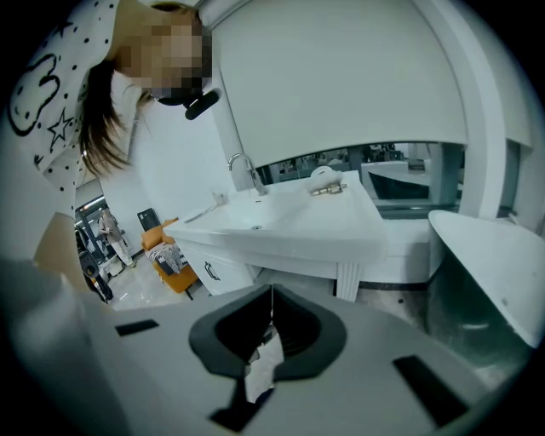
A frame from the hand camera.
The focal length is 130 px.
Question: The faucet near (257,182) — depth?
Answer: 679 mm, roughly.

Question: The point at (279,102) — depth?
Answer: 670 mm, roughly.

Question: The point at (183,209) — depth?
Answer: 1507 mm, roughly.

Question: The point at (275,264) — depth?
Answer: 338 mm, roughly.

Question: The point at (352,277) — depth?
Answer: 241 mm, roughly.

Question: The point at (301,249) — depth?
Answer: 236 mm, roughly.

